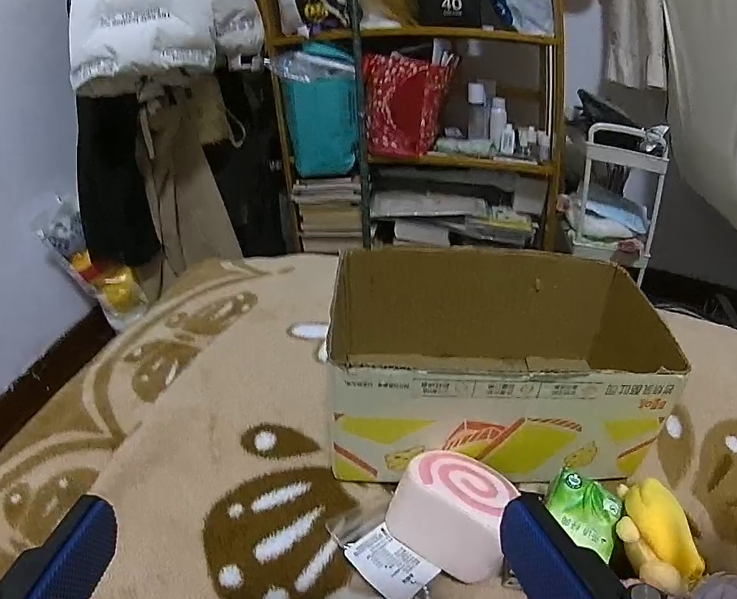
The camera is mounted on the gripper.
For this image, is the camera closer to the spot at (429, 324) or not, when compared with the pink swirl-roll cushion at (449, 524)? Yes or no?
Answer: no
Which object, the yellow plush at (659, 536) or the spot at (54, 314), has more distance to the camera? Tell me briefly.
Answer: The spot at (54, 314) is deeper.
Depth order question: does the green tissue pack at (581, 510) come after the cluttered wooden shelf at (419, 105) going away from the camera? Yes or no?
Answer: no
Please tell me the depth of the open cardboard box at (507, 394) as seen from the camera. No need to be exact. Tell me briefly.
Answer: Roughly 25 cm from the viewpoint.
